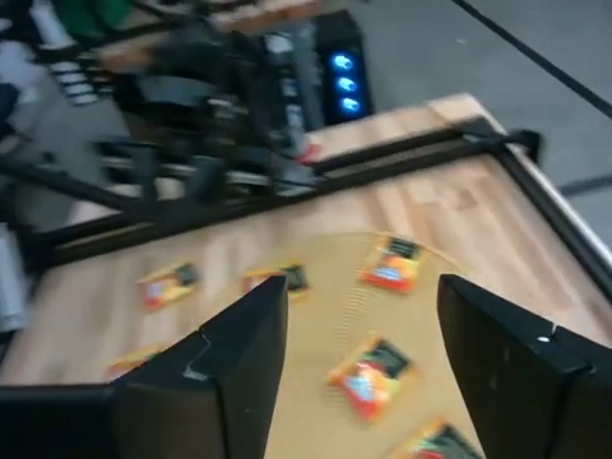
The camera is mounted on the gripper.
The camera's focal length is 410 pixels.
Input: how much further is the spot at (x=388, y=27) than the spot at (x=513, y=73) from the cam
Answer in a sentence.
Output: Behind the spot at (x=513, y=73), at a greater camera distance, sits the spot at (x=388, y=27), by 835 mm.
Input: I want to know how far the spot at (x=144, y=249) is from the camera. Answer in a sentence.
Output: Relative to the camera, the spot at (x=144, y=249) sits at a depth of 669 mm.
Input: What is the distance between the camera and the spot at (x=508, y=69)? Answer in a sentence.
Output: Relative to the camera, the spot at (x=508, y=69) sits at a depth of 2273 mm.
Input: In this image, which is closer: the spot at (x=330, y=385) or the spot at (x=181, y=286)? Answer in a sentence.
Output: Looking at the spot at (x=330, y=385) and the spot at (x=181, y=286), the camera sits closer to the spot at (x=330, y=385).
Input: Not the pixel distance, the real one: how far is the spot at (x=513, y=73) from the spot at (x=388, y=27)? Answer in a sentence.
Output: From the spot at (x=513, y=73) to the spot at (x=388, y=27) it is 1185 mm.
Input: In three-dimensional space, how far apart are the spot at (x=181, y=286) and the spot at (x=330, y=385)? Answer in a sentence.
Output: The vector from the spot at (x=181, y=286) to the spot at (x=330, y=385) has a length of 270 mm.
